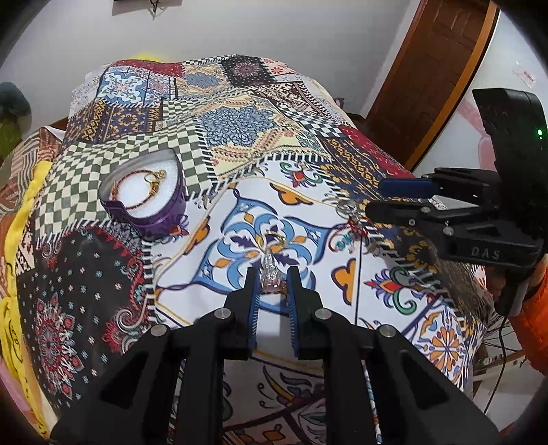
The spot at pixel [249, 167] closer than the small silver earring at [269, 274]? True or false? False.
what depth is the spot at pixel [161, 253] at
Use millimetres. Somewhere near 162 millimetres.
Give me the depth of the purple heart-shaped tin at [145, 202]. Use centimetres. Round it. Around 17 centimetres.
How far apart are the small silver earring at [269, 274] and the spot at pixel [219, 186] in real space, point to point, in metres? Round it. It comes to 0.12 metres.
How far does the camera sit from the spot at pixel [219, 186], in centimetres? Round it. 22 centimetres.
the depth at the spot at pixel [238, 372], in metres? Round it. Looks like 0.09 metres.
